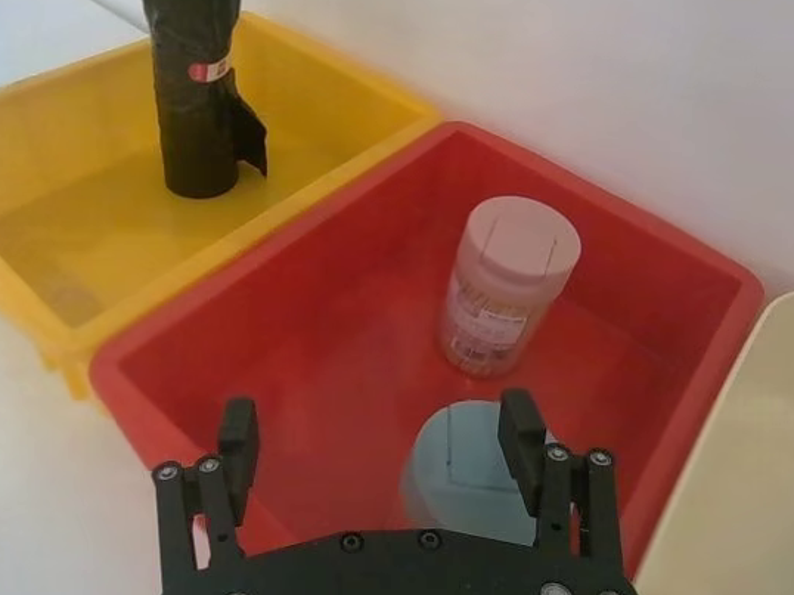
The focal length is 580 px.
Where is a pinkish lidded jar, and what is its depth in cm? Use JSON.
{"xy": [508, 284], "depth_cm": 24.2}
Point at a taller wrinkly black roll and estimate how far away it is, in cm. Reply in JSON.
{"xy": [194, 61], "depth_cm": 29.4}
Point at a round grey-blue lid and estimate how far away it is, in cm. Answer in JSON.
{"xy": [471, 467], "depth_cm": 17.4}
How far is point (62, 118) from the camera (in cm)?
33.7
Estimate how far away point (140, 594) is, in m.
0.222
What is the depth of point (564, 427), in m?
0.280
